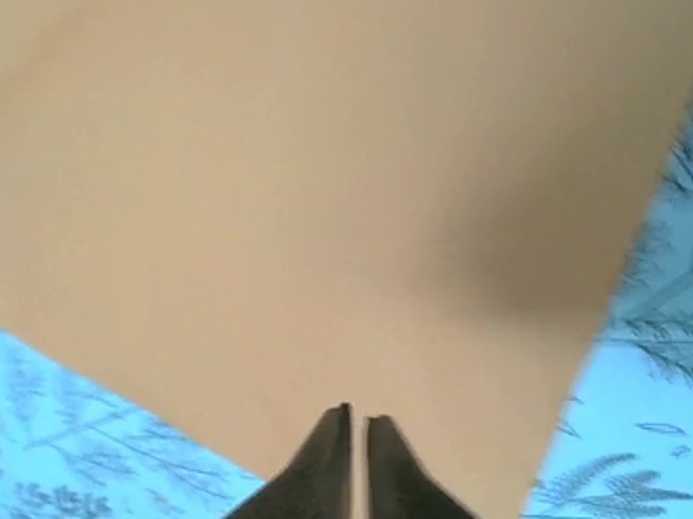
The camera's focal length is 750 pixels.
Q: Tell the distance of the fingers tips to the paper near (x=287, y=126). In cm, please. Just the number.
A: 7.3
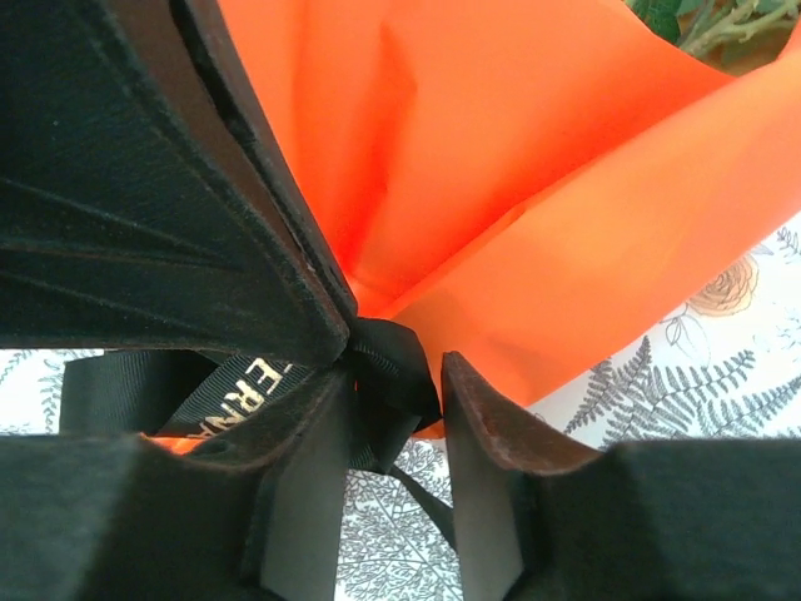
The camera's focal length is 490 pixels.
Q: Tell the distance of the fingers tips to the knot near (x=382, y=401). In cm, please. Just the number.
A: 1.9
